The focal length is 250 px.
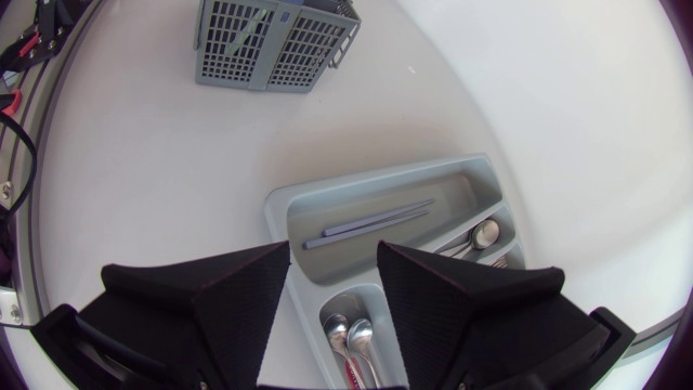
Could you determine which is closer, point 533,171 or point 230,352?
point 230,352

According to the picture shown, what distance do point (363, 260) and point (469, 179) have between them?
0.26 metres

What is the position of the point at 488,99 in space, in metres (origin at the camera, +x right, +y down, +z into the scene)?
(0.442, -0.243, 0.588)

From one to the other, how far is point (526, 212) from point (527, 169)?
0.12m

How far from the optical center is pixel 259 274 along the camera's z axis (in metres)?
0.08

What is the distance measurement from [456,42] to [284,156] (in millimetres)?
708

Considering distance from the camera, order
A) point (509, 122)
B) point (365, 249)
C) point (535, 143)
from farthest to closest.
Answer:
point (509, 122) > point (535, 143) > point (365, 249)

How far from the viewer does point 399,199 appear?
291 millimetres

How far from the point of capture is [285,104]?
0.27 meters

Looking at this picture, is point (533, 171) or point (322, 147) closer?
point (322, 147)

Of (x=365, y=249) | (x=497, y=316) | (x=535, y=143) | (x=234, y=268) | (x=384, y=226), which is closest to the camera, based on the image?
(x=497, y=316)

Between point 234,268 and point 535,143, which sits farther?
point 535,143

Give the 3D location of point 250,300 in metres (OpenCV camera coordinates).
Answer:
(-0.030, 0.041, 0.074)

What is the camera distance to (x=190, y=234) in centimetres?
17.1

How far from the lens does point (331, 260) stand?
219 mm

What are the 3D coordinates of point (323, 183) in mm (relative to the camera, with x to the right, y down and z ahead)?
(-11, 1, 205)

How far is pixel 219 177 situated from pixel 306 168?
89mm

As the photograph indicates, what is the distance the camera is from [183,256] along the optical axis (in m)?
0.16

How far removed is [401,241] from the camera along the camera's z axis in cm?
26.8

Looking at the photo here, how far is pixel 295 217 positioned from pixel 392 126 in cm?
21.3

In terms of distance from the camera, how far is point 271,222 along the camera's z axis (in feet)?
0.58

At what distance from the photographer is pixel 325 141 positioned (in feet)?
0.91

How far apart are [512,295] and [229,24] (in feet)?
0.87
